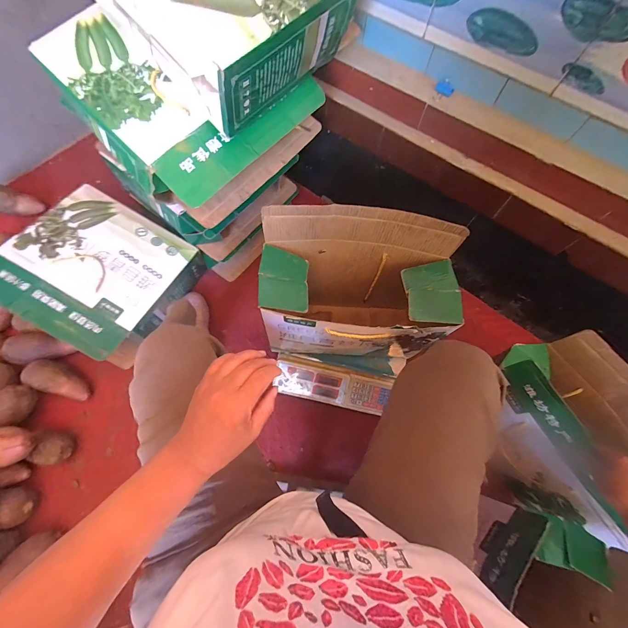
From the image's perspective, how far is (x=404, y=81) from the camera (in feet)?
1.88

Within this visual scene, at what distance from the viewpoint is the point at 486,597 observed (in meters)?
0.24

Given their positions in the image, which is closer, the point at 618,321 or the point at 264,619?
the point at 264,619

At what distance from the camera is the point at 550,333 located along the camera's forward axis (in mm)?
826

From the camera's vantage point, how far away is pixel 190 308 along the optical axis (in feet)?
2.00

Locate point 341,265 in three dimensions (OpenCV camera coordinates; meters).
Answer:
(0.058, -0.103, 0.640)

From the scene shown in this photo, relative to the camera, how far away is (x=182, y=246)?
78.9 cm

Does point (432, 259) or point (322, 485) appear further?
point (322, 485)

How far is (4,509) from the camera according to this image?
0.62 metres

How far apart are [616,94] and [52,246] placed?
109.9 cm

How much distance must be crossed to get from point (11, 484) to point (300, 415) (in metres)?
0.64

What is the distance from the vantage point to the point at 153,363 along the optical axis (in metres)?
0.40

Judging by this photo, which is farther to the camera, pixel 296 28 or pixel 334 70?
pixel 334 70

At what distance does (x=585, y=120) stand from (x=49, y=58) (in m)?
0.85

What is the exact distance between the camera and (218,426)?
29.3 centimetres

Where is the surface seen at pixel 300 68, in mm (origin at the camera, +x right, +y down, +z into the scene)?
(-21, -387, 472)

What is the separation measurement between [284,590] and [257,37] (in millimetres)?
557

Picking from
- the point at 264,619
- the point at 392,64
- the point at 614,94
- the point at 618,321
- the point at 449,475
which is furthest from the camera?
the point at 618,321

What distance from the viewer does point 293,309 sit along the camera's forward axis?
53.9 centimetres

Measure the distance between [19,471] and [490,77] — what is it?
48.45 inches

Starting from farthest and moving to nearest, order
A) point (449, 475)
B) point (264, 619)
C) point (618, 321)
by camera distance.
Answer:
point (618, 321), point (449, 475), point (264, 619)

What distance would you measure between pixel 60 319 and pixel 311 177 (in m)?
0.76

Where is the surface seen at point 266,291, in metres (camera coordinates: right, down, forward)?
(-0.084, -0.039, 0.528)
